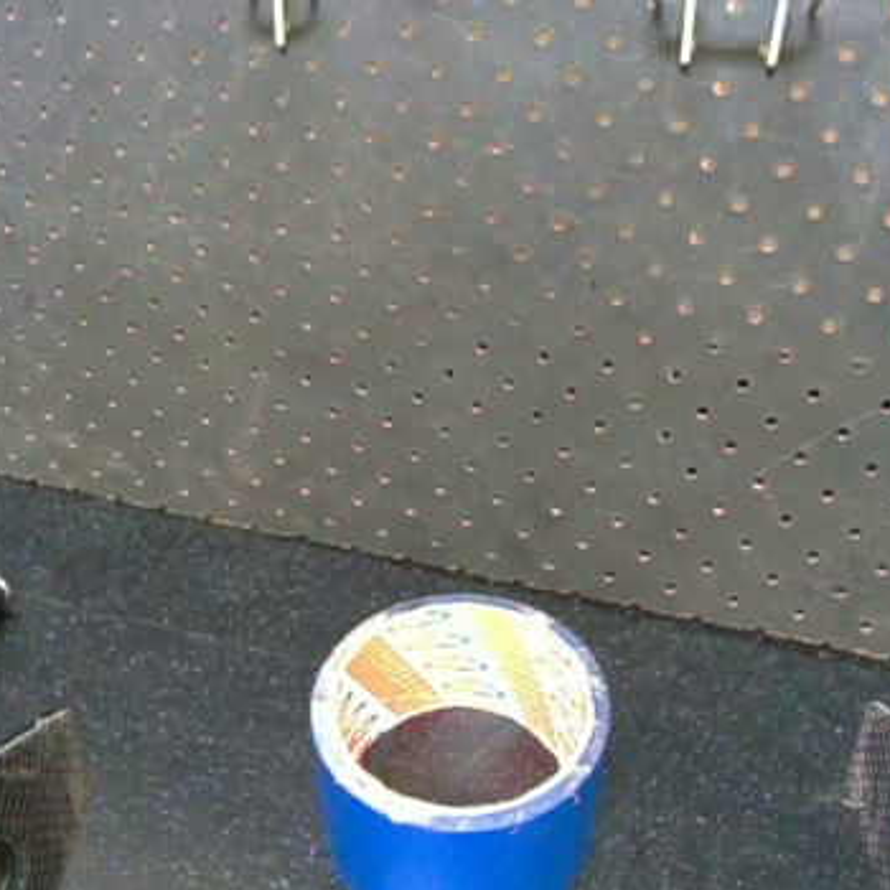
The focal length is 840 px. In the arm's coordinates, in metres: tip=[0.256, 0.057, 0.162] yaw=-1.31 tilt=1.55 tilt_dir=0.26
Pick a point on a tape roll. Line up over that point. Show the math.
Tape roll: pixel (461, 748)
Going straight down, the gripper lands: below the image
Gap right in the image ≈ 0.000 m
Gap up in the image ≈ 0.132 m
Image right, in the arm's axes = (cos(yaw), sin(yaw)) = (cos(-1.31), sin(-1.31)) = (0.258, -0.966)
Image up, in the arm's axes = (-sin(yaw), cos(yaw)) = (0.966, 0.258)
Move = gap right × image right + gap up × image up = 0.000 × (0.258, -0.966) + 0.132 × (0.966, 0.258) = (0.128, 0.034) m
Goal = tip + move = (0.256, 0.057) + (0.128, 0.034) = (0.384, 0.091) m
Distance to move = √(0.128² + 0.034²) = 0.132 m
Lined up before the move (within 0.02 m)? 0.132 ≥ 0.02, so no
